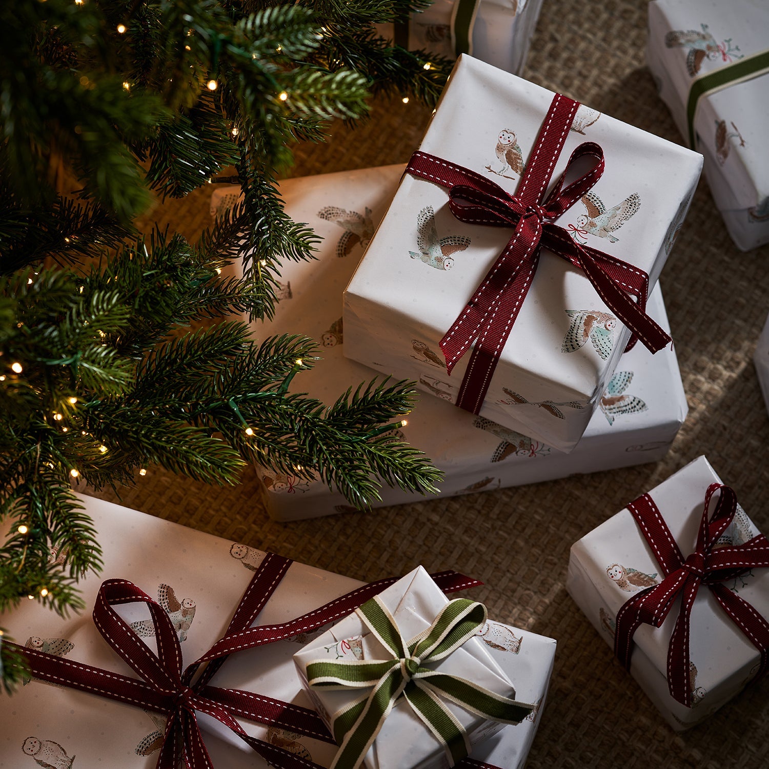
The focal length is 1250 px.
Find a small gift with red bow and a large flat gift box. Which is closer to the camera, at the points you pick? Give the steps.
Small gift with red bow: at (518, 255), depth ≈ 77.3 cm
Large flat gift box: at (434, 419), depth ≈ 85.3 cm
Comparison: 77.3 < 85.3
Closer: small gift with red bow
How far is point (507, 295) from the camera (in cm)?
77.4
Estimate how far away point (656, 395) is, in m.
0.870
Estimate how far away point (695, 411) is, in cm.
94.8
